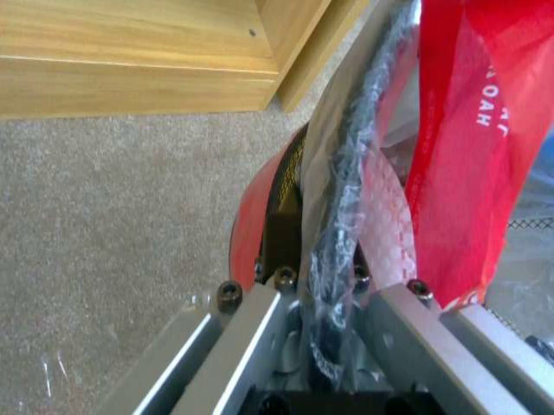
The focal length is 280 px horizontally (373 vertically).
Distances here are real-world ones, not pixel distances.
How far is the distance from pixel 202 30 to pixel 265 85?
0.433ft

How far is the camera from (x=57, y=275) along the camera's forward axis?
0.338m

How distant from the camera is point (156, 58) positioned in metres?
0.393

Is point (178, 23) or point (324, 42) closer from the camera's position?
point (178, 23)

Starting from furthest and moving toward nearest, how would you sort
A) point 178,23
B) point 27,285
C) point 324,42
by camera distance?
1. point 324,42
2. point 178,23
3. point 27,285

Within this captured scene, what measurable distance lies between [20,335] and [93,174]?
0.165 m

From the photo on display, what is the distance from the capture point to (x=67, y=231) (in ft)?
1.165

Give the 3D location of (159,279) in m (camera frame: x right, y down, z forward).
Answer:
(-0.164, 0.077, 0.396)

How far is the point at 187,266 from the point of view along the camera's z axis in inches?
16.64

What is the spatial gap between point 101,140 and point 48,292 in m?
0.168

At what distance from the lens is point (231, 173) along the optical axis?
1.676 ft

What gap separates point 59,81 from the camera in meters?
0.346

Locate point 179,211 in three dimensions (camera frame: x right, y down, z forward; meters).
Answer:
(-0.150, 0.005, 0.439)

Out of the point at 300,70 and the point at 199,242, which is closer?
the point at 199,242

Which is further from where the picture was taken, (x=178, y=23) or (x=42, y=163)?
(x=178, y=23)

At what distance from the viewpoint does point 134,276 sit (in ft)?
1.249

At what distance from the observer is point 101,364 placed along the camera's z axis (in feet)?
1.101

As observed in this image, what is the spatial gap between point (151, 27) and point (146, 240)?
230 millimetres

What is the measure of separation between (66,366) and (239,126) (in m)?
0.384

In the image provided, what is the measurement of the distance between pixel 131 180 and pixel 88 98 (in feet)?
0.324

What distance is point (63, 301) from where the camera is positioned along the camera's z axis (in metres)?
0.333

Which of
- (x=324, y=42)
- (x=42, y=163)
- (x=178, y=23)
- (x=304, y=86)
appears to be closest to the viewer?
(x=42, y=163)

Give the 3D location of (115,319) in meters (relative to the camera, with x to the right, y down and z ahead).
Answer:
(-0.203, 0.108, 0.356)
